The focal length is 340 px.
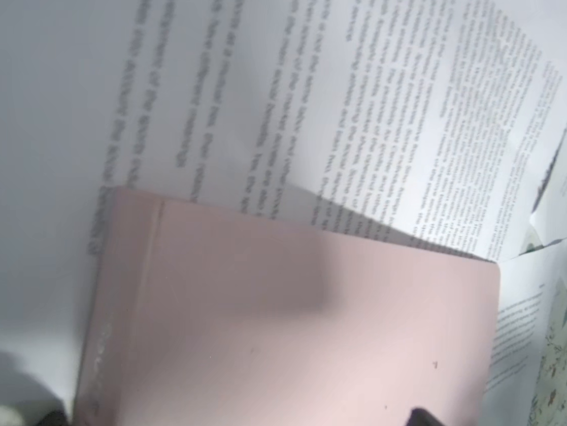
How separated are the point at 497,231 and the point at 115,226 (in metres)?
0.226

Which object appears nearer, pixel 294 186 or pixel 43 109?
pixel 43 109

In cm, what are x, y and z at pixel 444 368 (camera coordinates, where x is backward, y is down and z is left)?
(-17.2, 7.0, -7.5)

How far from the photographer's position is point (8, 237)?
0.072 meters

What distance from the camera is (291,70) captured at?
0.383ft

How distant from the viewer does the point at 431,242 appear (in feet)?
0.610

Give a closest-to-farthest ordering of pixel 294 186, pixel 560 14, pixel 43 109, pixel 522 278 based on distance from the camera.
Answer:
pixel 43 109
pixel 294 186
pixel 560 14
pixel 522 278

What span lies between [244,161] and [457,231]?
14.0 centimetres

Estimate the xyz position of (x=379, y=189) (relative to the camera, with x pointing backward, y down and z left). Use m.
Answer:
(-0.154, -0.009, -0.040)

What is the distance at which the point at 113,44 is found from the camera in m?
0.082

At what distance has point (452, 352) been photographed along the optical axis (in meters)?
0.177

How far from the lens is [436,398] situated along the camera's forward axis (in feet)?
0.564

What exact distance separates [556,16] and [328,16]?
7.01 inches

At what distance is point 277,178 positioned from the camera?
0.119 metres

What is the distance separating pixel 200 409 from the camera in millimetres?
84

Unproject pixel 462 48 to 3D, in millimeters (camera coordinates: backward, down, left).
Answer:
(-175, -70, -80)

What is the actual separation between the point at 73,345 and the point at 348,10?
134mm

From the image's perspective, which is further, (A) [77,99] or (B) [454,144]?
(B) [454,144]

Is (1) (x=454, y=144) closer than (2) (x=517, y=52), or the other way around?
(1) (x=454, y=144)

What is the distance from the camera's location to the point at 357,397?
0.128 metres

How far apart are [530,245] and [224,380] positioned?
0.257 metres

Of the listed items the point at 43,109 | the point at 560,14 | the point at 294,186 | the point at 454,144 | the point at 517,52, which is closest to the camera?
the point at 43,109

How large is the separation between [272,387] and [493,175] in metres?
0.180
